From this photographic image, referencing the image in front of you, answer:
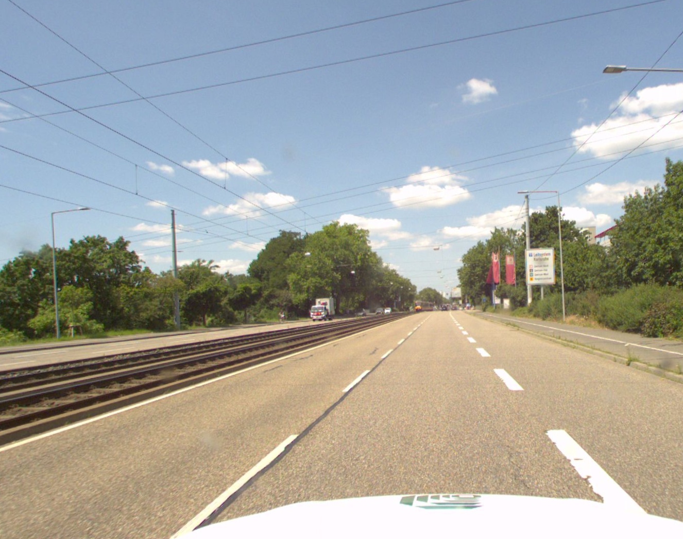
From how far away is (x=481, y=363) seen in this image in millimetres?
12132

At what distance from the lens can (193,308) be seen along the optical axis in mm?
57080

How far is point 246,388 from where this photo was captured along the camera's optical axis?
32.0ft

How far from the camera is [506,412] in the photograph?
6.52m

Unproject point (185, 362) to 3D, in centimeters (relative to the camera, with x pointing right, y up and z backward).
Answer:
(-440, -275, -1567)

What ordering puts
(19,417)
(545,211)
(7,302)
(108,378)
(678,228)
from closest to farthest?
(19,417) → (108,378) → (678,228) → (7,302) → (545,211)

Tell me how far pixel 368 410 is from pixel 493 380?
3.30 meters

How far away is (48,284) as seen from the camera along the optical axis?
42747 mm

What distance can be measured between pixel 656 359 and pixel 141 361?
14.7 metres

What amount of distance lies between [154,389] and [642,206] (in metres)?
34.2

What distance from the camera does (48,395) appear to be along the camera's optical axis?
10.8 meters

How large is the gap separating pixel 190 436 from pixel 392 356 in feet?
29.2

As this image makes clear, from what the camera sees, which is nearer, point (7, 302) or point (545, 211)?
point (7, 302)

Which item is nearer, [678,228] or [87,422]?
[87,422]

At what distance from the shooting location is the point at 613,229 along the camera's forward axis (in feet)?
112

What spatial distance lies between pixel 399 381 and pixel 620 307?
48.8 feet

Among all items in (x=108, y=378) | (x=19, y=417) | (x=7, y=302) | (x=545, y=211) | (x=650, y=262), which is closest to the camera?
(x=19, y=417)

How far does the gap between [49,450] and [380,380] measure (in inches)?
220

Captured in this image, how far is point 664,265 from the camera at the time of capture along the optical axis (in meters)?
27.9

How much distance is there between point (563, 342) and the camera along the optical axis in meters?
17.4

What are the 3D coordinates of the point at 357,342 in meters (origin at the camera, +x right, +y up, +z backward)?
(0.79, -2.98, -20.57)

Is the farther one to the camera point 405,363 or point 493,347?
point 493,347

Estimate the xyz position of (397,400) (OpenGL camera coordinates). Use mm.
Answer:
(919, -2028, -7657)
